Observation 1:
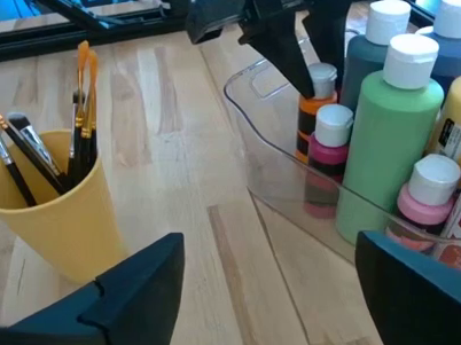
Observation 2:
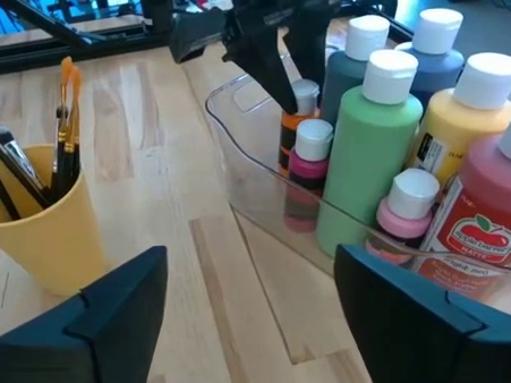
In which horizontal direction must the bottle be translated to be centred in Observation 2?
left
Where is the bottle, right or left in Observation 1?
right
